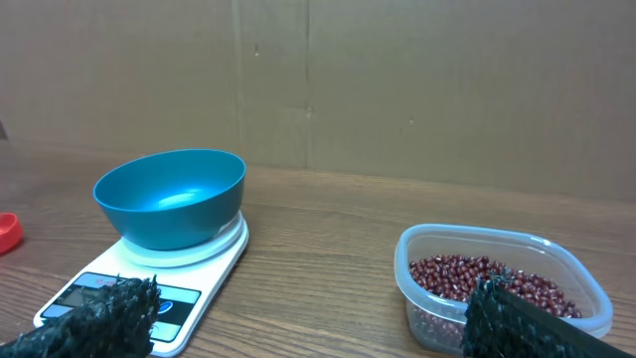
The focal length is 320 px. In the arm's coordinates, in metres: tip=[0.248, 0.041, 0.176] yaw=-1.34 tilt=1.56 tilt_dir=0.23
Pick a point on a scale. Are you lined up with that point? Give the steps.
Scale: at (193, 268)
Going straight down, the gripper lands: below the picture
Gap right in the picture ≈ -0.131 m
Gap up in the picture ≈ 0.200 m
Picture right, in the arm's axes = (cos(yaw), sin(yaw)) = (cos(-1.34), sin(-1.34)) = (0.229, -0.973)
Picture up, in the arm's axes = (-sin(yaw), cos(yaw)) = (0.973, 0.229)
Move = gap right × picture right + gap up × picture up = -0.131 × (0.229, -0.973) + 0.200 × (0.973, 0.229) = (0.165, 0.173) m
Goal = tip + move = (0.248, 0.041) + (0.165, 0.173) = (0.413, 0.214) m
Distance to move = √(0.165² + 0.173²) = 0.239 m
Lined up (within 0.02 m)? 0.239 ≥ 0.02, so no
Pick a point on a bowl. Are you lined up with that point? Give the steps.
Bowl: at (169, 197)
Going straight down, the gripper lands: below the picture
Gap right in the picture ≈ -0.200 m
Gap up in the picture ≈ 0.316 m
Picture right, in the arm's axes = (cos(yaw), sin(yaw)) = (cos(-1.34), sin(-1.34)) = (0.229, -0.973)
Picture up, in the arm's axes = (-sin(yaw), cos(yaw)) = (0.973, 0.229)
Move = gap right × picture right + gap up × picture up = -0.200 × (0.229, -0.973) + 0.316 × (0.973, 0.229) = (0.262, 0.267) m
Goal = tip + move = (0.248, 0.041) + (0.262, 0.267) = (0.510, 0.308) m
Distance to move = √(0.262² + 0.267²) = 0.374 m
Lined up (within 0.02 m)? 0.374 ≥ 0.02, so no
